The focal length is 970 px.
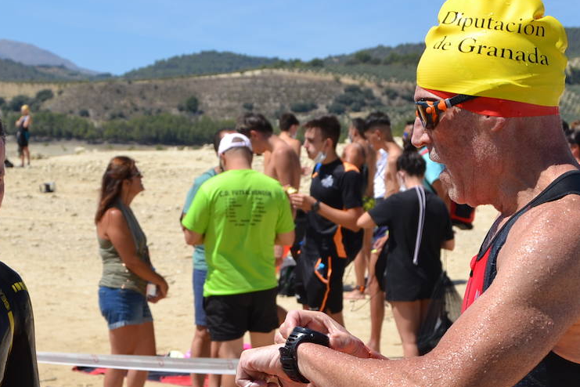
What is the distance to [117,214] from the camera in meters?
6.92

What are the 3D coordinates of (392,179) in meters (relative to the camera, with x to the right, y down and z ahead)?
(0.97, -0.13, 9.30)

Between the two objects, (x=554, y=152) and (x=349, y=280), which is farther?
(x=349, y=280)

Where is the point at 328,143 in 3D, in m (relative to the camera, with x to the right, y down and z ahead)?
(0.33, -0.43, 8.61)

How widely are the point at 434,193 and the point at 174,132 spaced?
191ft

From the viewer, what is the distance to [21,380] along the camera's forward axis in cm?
248

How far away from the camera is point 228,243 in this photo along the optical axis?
688 centimetres

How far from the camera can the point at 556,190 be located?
78.5 inches

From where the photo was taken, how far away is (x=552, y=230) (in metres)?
1.87

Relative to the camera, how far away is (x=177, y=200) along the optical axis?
2138 centimetres

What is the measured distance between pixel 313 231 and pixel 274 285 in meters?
1.12

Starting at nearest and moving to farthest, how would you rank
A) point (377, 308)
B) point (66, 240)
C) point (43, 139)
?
point (377, 308) < point (66, 240) < point (43, 139)

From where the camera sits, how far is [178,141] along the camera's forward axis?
2558 inches

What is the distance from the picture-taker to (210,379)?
25.5 feet

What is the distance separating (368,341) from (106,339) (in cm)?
287

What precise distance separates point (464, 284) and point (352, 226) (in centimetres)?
568

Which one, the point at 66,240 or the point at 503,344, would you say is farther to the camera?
the point at 66,240

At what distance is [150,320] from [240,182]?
1270mm

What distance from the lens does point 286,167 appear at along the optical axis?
28.9 ft

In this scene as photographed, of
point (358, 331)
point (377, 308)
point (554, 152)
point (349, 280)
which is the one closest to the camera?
point (554, 152)

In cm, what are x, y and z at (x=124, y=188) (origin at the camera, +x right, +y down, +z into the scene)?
(-119, -4, 696)

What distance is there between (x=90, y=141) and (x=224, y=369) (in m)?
59.9

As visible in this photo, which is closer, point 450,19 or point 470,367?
point 470,367
